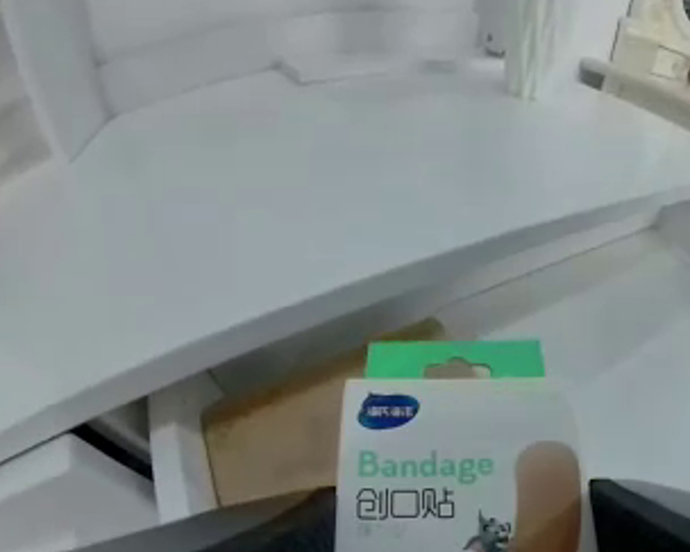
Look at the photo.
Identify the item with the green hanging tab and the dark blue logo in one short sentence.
It is a box of bandages.
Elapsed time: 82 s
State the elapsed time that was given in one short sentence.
The elapsed time is 82 seconds.
closer to camera: the surface at <355, 51> or the small white-and-green bandage pack at <457, 534>?
the small white-and-green bandage pack at <457, 534>
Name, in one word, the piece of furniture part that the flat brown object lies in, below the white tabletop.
Drawer
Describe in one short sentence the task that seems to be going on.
The gripper seems to be putting a box into a drawer or taking it out.
